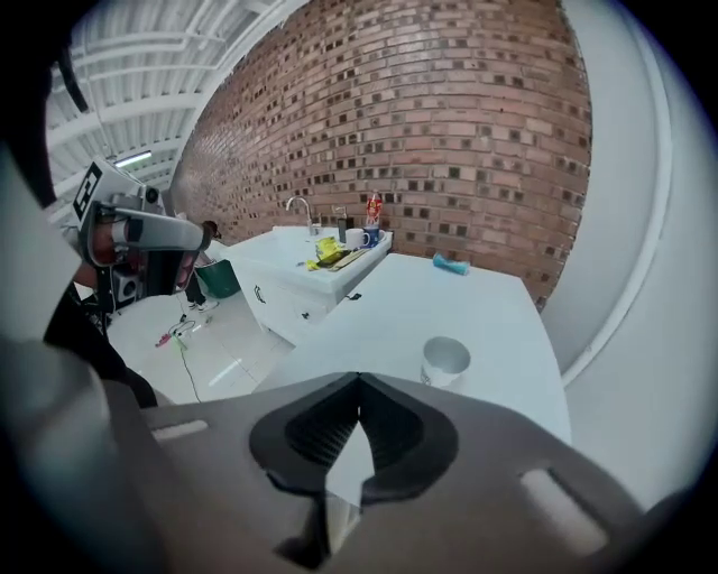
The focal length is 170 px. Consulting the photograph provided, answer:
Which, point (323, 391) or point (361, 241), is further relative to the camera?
point (361, 241)

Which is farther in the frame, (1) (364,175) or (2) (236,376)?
(2) (236,376)

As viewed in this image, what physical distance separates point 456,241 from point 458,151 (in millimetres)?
387

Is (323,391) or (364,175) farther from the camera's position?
(364,175)

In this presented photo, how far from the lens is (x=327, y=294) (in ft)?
1.965

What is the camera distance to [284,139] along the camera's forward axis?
0.849 m

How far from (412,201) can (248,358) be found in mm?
1553

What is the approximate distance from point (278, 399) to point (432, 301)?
0.495 meters

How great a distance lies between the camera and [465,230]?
666 mm

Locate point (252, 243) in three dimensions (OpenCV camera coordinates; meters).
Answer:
(-0.759, -0.313, 1.074)

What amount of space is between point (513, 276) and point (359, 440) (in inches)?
31.45

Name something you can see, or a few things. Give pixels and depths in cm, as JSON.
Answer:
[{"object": "cup", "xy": [444, 360], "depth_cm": 27.3}]

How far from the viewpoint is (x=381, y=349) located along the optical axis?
0.361m

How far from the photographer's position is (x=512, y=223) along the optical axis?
1.777ft

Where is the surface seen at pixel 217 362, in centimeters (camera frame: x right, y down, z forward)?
(-118.4, 62.2, 109.9)

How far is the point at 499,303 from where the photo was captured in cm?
45.4

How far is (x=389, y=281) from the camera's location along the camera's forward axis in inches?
23.36

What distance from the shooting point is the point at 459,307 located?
17.89 inches
